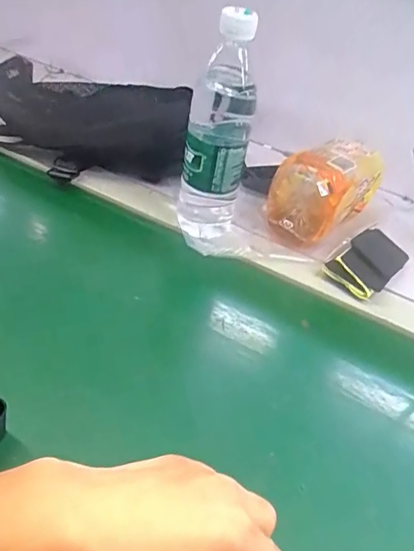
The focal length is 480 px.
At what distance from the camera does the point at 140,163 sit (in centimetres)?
63.9

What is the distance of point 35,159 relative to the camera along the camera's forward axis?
0.616 metres

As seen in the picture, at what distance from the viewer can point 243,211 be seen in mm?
602

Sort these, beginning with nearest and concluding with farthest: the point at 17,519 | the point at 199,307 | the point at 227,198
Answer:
1. the point at 17,519
2. the point at 227,198
3. the point at 199,307

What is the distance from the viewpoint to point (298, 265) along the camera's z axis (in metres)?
0.533

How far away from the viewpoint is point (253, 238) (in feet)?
1.835

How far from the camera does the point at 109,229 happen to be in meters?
0.549

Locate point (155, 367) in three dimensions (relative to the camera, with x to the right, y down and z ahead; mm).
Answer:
(-66, 116, 600)

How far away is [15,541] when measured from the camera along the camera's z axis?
20.0cm

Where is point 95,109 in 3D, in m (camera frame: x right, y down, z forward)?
(-0.178, -0.265, 0.771)

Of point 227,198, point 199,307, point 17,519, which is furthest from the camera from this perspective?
point 199,307

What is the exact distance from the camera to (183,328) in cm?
58.5

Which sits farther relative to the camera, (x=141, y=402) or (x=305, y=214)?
(x=141, y=402)

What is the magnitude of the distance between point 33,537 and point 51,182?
470 mm

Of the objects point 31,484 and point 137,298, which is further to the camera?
point 137,298

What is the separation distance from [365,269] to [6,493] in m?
0.419

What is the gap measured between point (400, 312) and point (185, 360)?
0.259 m

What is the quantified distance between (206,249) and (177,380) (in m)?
0.184

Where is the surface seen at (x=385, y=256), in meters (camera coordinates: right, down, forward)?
(0.206, -0.021, 0.547)

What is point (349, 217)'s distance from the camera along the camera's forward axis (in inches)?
23.68

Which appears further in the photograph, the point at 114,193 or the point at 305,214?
the point at 114,193

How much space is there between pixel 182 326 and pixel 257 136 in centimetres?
33.2
